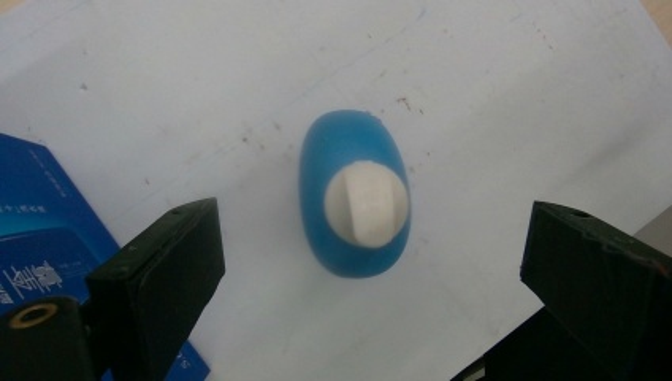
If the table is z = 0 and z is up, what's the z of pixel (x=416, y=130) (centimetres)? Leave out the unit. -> 0.0
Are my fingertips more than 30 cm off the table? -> no
